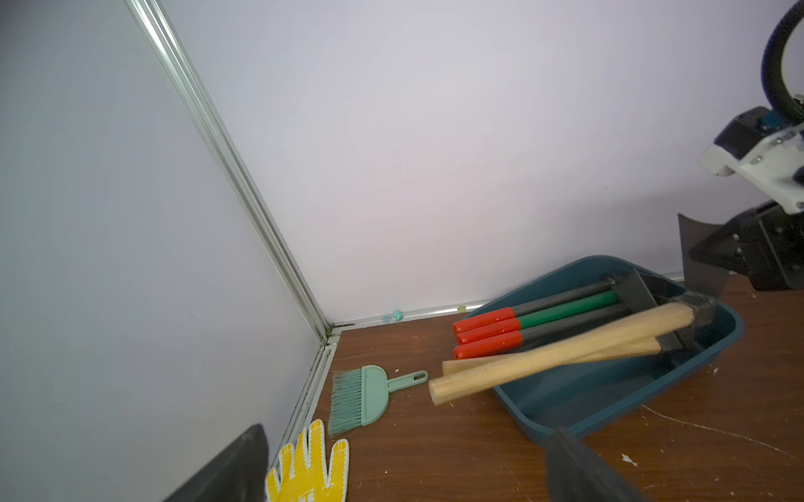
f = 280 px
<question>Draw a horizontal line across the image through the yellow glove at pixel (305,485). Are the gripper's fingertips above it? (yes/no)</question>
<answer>Yes.</answer>
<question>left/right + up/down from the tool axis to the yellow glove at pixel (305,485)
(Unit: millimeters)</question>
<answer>Left by 147 mm / down by 376 mm.</answer>
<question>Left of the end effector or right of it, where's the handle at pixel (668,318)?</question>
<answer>Right.</answer>
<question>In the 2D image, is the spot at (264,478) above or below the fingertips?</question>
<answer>Below.</answer>
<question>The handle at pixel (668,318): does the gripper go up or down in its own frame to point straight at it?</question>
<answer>Down.</answer>
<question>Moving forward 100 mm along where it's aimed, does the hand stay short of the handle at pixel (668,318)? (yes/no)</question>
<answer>Yes.</answer>
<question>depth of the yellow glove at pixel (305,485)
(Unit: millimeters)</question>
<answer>430 mm.</answer>
